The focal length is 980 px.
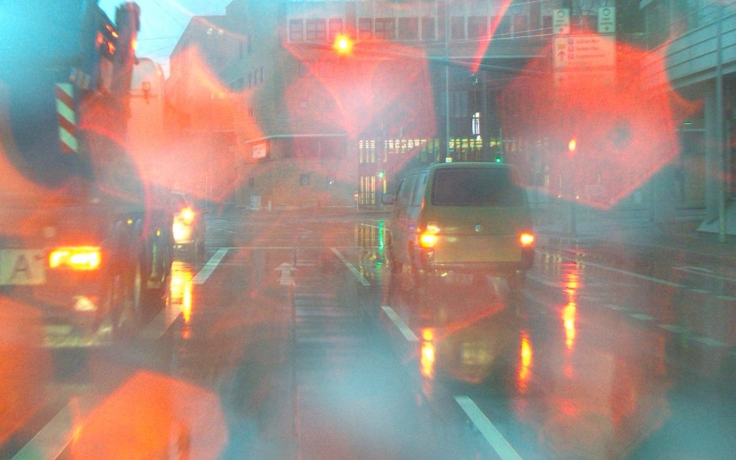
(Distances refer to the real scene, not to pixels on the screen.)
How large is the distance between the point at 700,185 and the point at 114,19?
97.8 ft

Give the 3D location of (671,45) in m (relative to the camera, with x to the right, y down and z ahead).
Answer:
(10.72, -6.23, 34.96)

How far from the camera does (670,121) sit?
126ft

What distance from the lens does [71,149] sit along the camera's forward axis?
900cm

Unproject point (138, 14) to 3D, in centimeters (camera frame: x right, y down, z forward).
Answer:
(-212, -191, 897)

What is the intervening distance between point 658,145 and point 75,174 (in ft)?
96.8

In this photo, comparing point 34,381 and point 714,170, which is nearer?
point 34,381

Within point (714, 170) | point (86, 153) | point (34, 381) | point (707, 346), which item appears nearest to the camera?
point (34, 381)

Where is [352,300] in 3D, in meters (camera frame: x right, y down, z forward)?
(-0.23, 0.98, 14.42)

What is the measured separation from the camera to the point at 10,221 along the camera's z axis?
8209 mm

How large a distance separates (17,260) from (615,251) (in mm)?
30182

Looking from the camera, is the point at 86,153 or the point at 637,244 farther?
the point at 637,244

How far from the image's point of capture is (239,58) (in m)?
9.22

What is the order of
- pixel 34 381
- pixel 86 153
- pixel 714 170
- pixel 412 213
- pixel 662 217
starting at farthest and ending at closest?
pixel 662 217
pixel 714 170
pixel 412 213
pixel 86 153
pixel 34 381

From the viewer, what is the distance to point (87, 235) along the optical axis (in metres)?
8.49

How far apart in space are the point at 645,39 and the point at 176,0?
29.0 m

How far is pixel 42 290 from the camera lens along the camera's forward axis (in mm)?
8164

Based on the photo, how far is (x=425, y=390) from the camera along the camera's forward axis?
47.3 ft

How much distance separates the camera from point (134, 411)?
318 inches

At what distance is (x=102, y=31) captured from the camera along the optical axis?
8.87m

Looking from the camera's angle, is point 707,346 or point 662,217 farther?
point 662,217

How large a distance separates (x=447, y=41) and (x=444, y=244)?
22552 mm

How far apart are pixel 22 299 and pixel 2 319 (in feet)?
0.74
